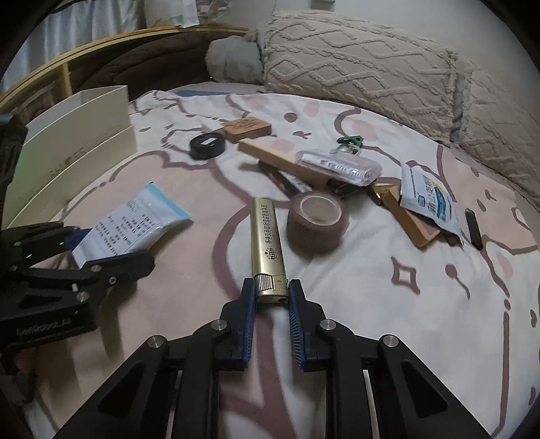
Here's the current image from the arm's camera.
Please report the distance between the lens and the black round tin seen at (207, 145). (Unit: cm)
I'd estimate 23.2 cm.

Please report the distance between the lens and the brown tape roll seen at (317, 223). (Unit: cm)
I'd estimate 12.8 cm.

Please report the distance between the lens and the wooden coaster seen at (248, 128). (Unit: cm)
I'd estimate 27.1 cm.

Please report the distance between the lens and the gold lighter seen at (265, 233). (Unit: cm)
I'd estimate 13.8 cm.

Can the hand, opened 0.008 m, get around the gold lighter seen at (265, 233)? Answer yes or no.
no

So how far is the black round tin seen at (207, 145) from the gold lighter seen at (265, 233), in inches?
Looks like 6.4 in.

